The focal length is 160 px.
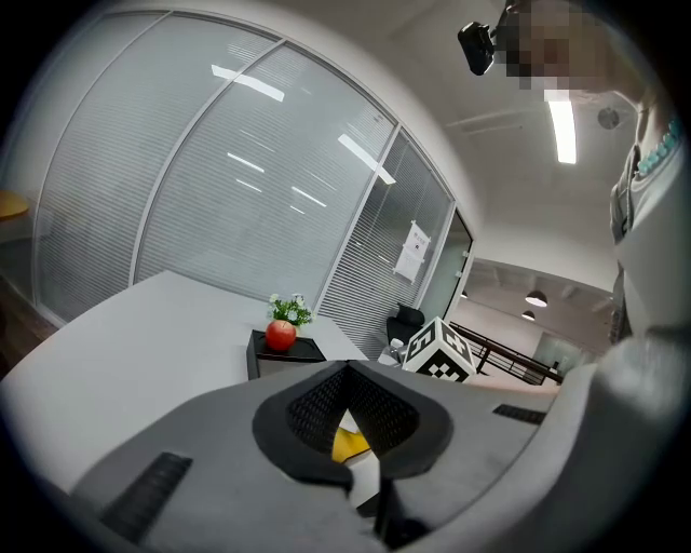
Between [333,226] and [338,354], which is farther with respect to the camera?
[333,226]

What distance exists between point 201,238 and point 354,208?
0.929 metres

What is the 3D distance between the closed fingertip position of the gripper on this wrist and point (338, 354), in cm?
62.0

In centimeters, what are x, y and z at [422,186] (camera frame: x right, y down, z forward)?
(71.9, -87.2, 135.3)

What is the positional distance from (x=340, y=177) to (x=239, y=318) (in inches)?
38.34

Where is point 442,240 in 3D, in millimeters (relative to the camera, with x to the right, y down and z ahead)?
(1066, -420, 1658)

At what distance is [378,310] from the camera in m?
1.404

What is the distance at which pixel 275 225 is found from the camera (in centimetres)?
83.7

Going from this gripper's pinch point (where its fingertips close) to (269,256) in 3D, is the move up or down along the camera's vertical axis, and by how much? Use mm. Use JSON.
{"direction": "up", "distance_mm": 172}

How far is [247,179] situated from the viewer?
2.296ft

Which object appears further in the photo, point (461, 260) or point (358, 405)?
point (461, 260)

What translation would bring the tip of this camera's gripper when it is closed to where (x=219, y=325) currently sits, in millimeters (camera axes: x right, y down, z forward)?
(-451, 114, 360)

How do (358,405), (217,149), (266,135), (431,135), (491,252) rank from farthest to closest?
(491,252)
(431,135)
(266,135)
(217,149)
(358,405)

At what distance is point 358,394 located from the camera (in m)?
0.088

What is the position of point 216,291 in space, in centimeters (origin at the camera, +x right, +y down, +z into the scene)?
(-66.0, 6.8, 69.2)

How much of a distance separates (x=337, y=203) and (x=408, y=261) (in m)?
0.857

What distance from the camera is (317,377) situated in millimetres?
81

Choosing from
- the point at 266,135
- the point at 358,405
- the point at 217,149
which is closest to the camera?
the point at 358,405

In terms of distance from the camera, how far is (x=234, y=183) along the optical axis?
67.2 cm

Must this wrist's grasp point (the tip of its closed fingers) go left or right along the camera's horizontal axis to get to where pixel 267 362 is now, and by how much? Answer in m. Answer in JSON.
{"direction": "left", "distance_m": 0.202}

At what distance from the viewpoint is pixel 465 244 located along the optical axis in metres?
2.188

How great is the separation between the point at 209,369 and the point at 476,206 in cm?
314.6

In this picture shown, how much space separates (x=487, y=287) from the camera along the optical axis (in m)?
4.126

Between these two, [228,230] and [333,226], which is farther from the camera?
[333,226]

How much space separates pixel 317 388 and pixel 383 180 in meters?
1.356

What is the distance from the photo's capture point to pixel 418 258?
4.994 feet

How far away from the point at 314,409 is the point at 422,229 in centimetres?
168.5
